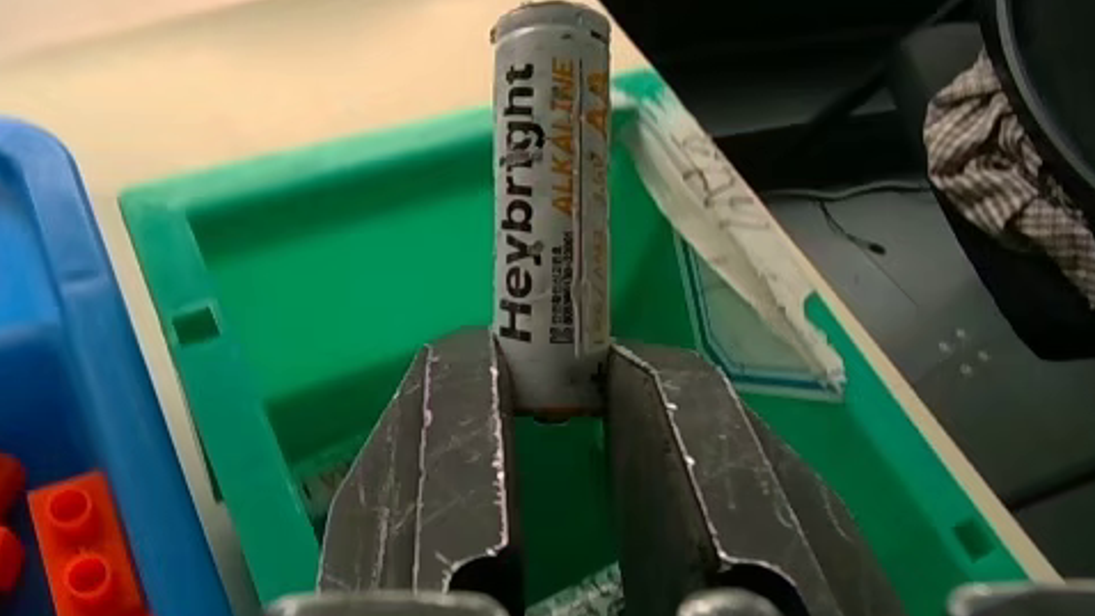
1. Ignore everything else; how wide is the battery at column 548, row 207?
13 millimeters.
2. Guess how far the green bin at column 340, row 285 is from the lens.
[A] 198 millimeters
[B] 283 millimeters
[A] 198 millimeters
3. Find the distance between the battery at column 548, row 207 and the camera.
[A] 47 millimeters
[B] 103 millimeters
[B] 103 millimeters
